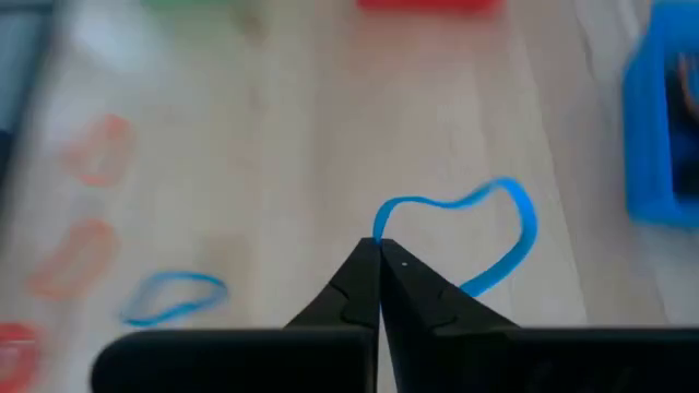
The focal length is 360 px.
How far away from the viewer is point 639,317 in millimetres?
231

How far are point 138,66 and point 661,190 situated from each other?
439 mm

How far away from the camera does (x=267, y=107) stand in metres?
0.317

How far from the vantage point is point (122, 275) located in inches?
11.07

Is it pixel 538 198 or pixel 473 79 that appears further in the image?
pixel 473 79

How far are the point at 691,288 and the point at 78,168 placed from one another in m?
0.489

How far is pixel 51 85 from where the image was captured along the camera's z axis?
35.6 cm

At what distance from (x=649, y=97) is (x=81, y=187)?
45.2 cm

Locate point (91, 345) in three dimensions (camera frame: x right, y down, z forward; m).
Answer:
(-0.195, 0.115, 0.266)

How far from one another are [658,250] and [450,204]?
0.142 m

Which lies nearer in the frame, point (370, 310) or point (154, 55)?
point (370, 310)

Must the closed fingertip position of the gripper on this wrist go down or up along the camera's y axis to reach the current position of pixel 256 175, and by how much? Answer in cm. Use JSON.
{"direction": "up", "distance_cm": 3.4}

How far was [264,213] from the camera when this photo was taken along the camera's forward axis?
0.284m

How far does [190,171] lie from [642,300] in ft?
1.153

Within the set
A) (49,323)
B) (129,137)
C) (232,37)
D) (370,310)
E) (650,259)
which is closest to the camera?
(370,310)

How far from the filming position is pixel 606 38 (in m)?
0.300

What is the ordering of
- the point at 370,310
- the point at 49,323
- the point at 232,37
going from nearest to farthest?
the point at 370,310, the point at 49,323, the point at 232,37

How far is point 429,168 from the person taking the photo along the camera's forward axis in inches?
11.06

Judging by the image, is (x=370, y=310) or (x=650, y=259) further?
(x=650, y=259)

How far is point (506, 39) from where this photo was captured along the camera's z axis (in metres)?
0.312

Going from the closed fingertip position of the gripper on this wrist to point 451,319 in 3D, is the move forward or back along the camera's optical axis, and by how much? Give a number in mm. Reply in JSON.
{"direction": "back", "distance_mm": 49}

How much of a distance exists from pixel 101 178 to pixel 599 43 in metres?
0.451

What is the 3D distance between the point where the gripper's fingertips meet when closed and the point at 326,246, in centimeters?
16.5

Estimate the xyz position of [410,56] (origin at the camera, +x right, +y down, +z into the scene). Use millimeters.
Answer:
(56, -124, 317)

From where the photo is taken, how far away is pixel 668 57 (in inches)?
10.47

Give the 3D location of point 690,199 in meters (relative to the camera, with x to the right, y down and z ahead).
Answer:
(0.223, 0.003, 0.229)

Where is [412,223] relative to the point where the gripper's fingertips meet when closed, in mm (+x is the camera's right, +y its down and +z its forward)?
(38, 4, 159)
